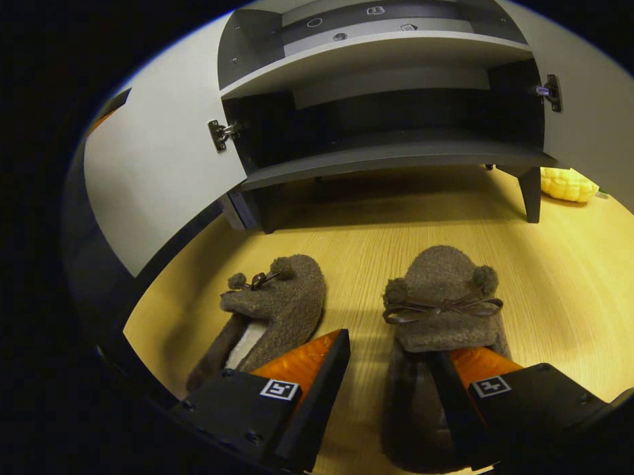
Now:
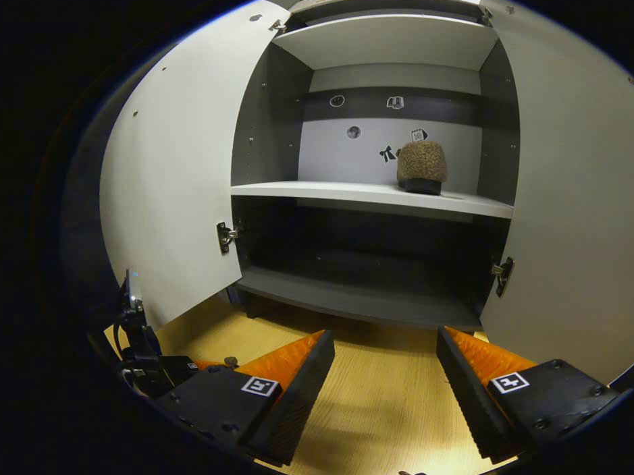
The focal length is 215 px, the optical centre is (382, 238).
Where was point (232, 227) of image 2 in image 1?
[227, 124]
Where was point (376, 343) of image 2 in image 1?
[425, 216]
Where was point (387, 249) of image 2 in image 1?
[406, 126]
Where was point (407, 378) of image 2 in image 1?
[479, 246]
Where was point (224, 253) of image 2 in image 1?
[221, 150]
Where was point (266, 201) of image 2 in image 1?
[261, 105]
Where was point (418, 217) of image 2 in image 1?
[431, 89]
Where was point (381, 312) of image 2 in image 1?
[427, 153]
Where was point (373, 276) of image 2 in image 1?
[401, 139]
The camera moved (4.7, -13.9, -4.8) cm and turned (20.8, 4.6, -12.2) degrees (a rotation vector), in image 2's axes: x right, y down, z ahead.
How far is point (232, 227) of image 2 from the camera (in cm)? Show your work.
In image 1: (227, 124)
Lens distortion: too large to triangulate
Estimated depth ≈ 32.9 cm
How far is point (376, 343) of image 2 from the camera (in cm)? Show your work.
In image 1: (425, 216)
Lens distortion: too large to triangulate
Estimated depth ≈ 37.9 cm
